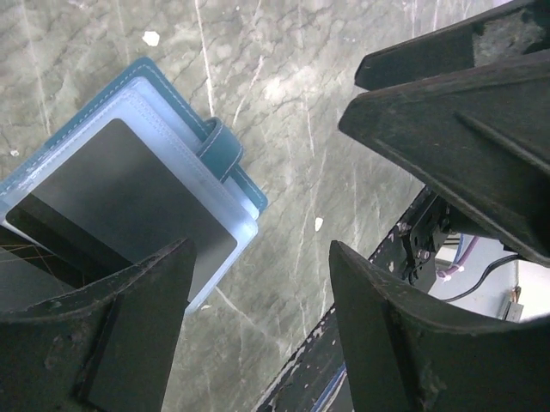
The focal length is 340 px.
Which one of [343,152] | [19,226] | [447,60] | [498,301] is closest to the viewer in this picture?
[19,226]

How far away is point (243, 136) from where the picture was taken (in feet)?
0.641

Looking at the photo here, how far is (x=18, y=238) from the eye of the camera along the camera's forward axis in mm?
123

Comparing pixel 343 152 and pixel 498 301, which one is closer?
pixel 343 152

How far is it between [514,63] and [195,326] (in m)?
0.182

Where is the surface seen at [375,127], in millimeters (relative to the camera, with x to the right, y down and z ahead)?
(33, -26, 109)

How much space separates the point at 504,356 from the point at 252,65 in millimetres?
185

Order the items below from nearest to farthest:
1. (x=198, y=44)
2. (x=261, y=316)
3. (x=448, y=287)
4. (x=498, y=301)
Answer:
(x=198, y=44) → (x=261, y=316) → (x=448, y=287) → (x=498, y=301)

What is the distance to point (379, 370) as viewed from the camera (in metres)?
0.088

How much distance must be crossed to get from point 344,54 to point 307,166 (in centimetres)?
9.0

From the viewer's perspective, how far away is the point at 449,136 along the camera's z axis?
0.103 metres

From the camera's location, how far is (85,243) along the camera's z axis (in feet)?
0.433

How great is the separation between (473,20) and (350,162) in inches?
5.56

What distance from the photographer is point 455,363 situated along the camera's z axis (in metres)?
0.055

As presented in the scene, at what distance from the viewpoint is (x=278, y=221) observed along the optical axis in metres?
0.223

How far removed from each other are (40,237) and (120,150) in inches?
1.71

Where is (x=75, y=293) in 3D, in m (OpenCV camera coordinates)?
(-0.052, 0.022, 0.087)

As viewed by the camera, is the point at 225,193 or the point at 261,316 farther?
the point at 261,316

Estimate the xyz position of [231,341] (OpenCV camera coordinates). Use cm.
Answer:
(-2.7, 8.3, 21.0)

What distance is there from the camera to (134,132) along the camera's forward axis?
0.137 meters

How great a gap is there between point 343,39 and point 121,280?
22.6cm

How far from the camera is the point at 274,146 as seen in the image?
8.36 inches
